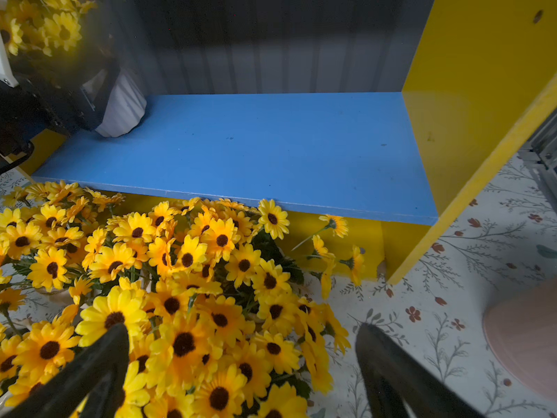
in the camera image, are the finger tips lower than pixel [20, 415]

nope

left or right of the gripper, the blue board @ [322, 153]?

right

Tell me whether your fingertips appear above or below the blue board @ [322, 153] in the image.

below

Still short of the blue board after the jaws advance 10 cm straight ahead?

yep

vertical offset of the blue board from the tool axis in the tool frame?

1.6 cm up

